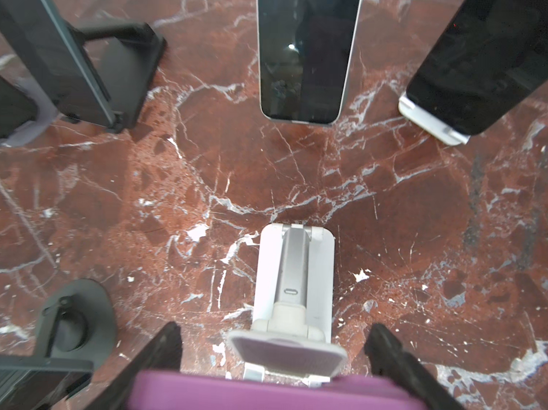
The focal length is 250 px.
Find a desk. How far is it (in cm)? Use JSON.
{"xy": [422, 220], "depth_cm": 21.9}
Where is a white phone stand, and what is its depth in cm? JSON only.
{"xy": [294, 272], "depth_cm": 17.7}
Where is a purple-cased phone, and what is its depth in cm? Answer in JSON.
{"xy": [271, 393], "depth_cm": 5.6}
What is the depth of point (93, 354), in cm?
22.9
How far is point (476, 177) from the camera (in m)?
0.222
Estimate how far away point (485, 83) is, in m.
0.183
